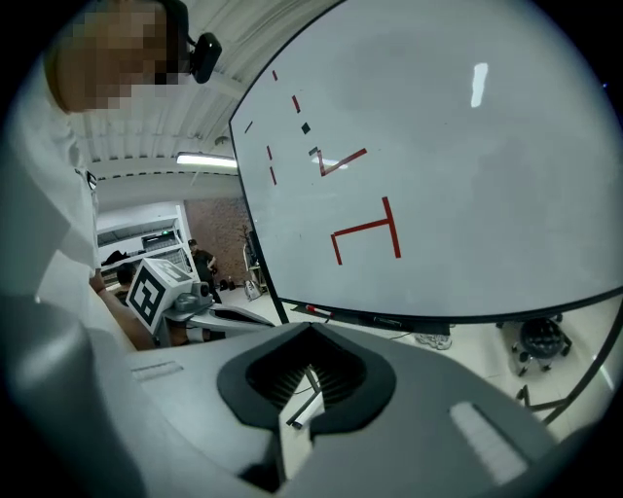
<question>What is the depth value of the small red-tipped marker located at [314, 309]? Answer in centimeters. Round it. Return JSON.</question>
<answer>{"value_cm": 45}</answer>
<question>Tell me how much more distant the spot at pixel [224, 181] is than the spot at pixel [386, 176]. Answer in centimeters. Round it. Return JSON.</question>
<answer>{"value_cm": 273}</answer>
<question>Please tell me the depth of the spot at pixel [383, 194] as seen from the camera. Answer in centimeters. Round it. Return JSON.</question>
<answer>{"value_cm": 26}</answer>
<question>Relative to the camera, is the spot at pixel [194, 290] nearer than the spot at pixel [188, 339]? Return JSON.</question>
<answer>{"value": false}</answer>
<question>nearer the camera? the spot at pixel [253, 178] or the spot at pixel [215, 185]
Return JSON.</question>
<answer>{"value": "spot at pixel [253, 178]"}</answer>
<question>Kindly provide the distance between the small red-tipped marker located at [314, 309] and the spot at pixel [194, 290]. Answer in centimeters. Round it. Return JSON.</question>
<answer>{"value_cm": 36}</answer>
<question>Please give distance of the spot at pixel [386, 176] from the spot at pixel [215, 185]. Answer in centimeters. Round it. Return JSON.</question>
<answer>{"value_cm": 370}</answer>
